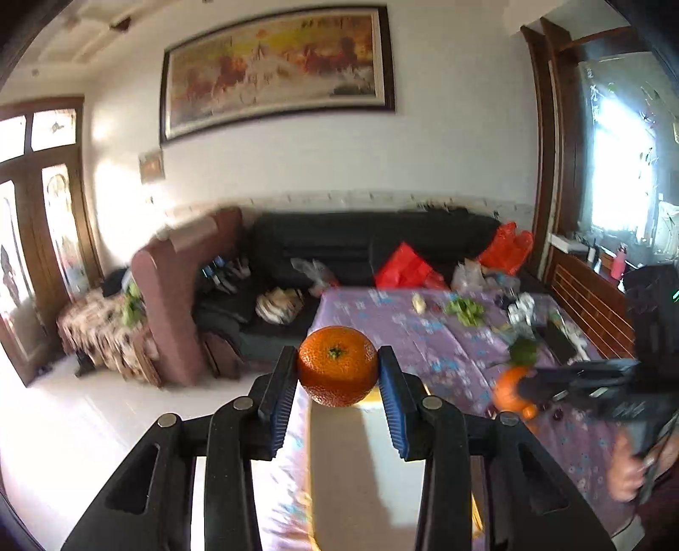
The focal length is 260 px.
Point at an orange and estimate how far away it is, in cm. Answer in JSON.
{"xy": [337, 371], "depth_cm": 11.3}
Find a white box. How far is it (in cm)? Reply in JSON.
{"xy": [361, 457], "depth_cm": 36.3}
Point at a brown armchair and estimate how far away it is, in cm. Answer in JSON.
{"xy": [178, 296], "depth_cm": 116.8}
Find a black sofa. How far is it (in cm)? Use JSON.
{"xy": [361, 250], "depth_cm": 167.0}
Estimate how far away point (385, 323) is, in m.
0.727
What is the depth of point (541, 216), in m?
1.419
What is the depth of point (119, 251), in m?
2.112
